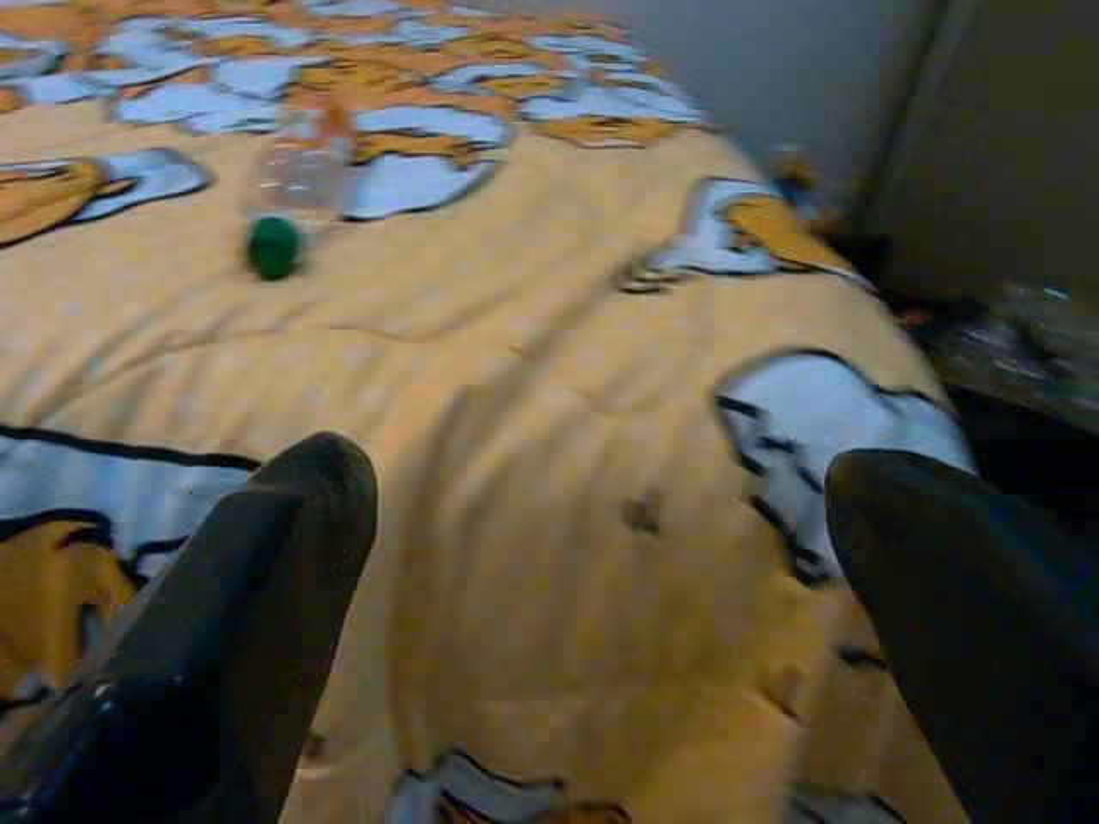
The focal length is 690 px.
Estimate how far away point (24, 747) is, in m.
0.053
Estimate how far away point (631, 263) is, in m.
0.371
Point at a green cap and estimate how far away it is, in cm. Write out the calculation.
Location: (272, 236)
Edges: (273, 217), (273, 280)
Size in pixels = 280 - 217 = 63 px
True size ≈ 3.2 cm
Distance = focal length × true size / size in pixels = 690 × 3.2 / 63 = 35.0 cm
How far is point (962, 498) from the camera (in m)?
0.078
